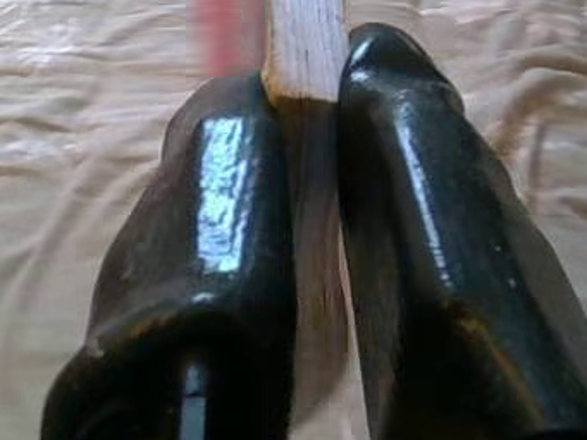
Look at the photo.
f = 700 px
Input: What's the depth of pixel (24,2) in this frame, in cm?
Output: 63.0 cm.
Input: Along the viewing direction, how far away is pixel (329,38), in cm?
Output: 7.8 cm.
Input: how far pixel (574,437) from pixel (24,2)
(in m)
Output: 0.667 m.
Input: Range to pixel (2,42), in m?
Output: 0.600 m.
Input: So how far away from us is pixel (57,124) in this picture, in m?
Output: 0.535 m.
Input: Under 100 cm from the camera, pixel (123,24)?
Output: Yes.
